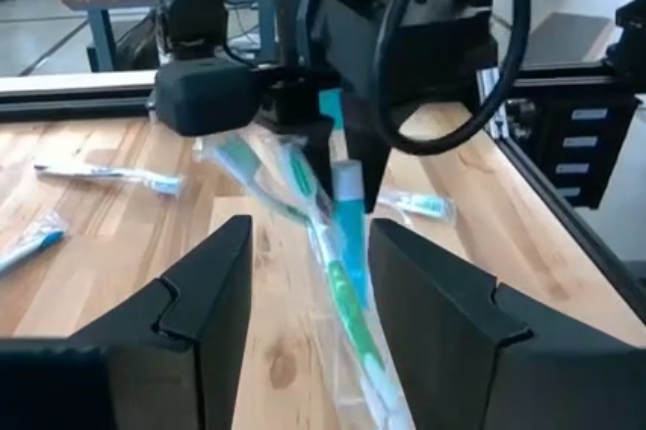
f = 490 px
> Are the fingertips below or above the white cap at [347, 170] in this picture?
below
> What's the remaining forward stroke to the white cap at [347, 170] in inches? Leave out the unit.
6.2
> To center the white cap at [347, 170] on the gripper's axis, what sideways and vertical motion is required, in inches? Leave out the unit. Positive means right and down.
[1.3, 1.6]
